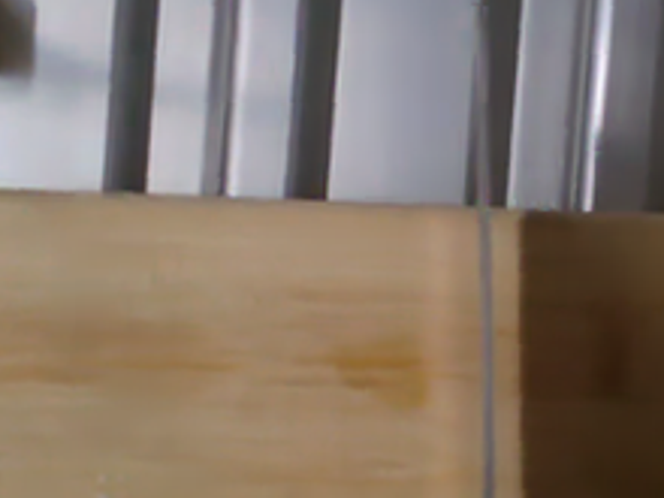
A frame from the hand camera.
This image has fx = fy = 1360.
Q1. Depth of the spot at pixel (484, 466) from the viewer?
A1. around 11.0 inches

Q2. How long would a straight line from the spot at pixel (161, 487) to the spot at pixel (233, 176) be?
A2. around 2.7 inches

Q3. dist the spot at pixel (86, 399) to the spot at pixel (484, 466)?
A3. around 3.3 inches

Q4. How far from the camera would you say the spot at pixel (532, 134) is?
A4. around 11.7 inches

